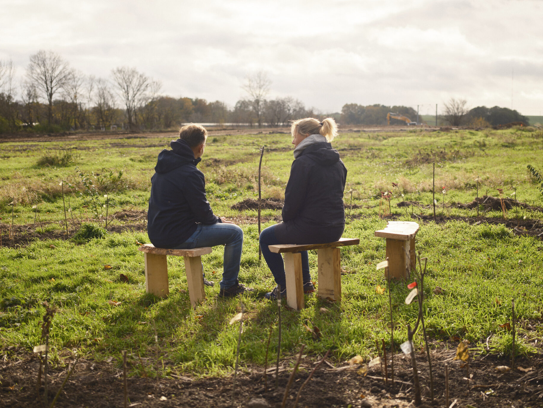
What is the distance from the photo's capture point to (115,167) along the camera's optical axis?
16.9m

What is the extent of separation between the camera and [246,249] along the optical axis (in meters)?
7.01

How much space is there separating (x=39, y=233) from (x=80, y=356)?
17.2 ft

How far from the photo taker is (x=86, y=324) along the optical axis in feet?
14.4

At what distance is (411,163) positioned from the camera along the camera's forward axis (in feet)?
58.3

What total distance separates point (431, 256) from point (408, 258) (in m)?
1.11

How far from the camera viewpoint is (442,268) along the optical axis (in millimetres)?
5797

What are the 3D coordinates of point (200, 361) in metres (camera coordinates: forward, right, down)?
(3.54, -0.56, 1.24)

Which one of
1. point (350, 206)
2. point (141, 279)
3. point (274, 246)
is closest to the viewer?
point (274, 246)

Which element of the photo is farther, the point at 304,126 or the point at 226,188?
the point at 226,188

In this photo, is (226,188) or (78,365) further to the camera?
(226,188)

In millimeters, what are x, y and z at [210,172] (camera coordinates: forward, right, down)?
(15258, -2066, -1065)

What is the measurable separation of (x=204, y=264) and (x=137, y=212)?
4.08m

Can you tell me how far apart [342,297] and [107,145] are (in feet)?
90.7

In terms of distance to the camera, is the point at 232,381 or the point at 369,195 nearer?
the point at 232,381

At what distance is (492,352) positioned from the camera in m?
3.57

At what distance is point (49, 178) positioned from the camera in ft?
45.1

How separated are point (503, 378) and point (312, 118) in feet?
10.1

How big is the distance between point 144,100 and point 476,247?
64.5 metres

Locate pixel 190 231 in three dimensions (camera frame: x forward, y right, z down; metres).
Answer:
(4.83, -0.87, 0.29)

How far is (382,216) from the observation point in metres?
9.14

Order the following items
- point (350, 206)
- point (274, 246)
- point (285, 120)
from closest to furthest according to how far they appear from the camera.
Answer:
point (274, 246)
point (350, 206)
point (285, 120)

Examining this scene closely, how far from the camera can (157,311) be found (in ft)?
15.3
